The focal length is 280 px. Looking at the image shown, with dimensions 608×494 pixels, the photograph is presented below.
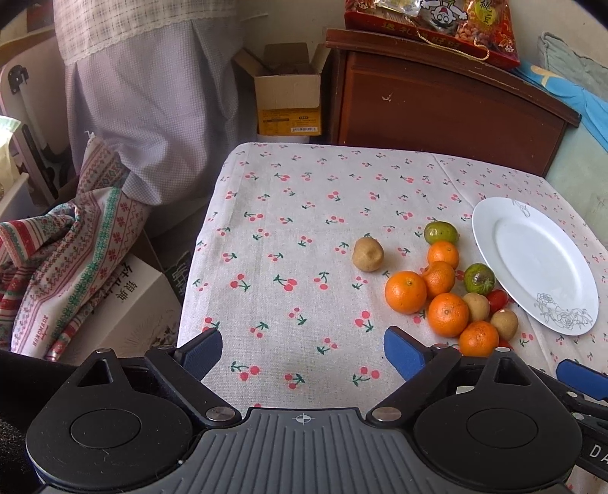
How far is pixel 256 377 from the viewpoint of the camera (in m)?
0.170

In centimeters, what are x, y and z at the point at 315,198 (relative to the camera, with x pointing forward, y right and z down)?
(29.5, 1.2, -6.8)

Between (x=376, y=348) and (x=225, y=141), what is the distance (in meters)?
0.448

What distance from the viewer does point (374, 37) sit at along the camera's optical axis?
276mm

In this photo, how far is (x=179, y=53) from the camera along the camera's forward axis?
1.065 feet

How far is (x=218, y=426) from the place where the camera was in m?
0.055

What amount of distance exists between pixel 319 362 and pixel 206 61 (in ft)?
1.569

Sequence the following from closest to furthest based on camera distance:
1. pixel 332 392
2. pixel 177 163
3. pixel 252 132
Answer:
pixel 332 392
pixel 177 163
pixel 252 132

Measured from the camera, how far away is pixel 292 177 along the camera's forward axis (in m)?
0.319

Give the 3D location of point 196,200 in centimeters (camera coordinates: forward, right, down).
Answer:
(53.9, -22.0, -12.6)

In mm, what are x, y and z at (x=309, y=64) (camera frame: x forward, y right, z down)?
(638, 12, -540)

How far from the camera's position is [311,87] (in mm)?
454

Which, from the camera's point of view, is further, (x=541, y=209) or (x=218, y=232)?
(x=541, y=209)

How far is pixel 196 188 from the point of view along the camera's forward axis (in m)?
0.454

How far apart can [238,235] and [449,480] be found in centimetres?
24.2

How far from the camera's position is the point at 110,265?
31.9 centimetres

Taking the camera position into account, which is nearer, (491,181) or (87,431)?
(87,431)

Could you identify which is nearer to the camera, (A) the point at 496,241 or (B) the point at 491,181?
(A) the point at 496,241

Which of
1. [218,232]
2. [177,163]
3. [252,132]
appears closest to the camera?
[218,232]

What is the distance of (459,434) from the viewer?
1.82 inches

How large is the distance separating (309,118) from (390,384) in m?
0.506

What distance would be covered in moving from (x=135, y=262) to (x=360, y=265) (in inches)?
13.61

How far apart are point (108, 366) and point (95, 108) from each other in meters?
0.487
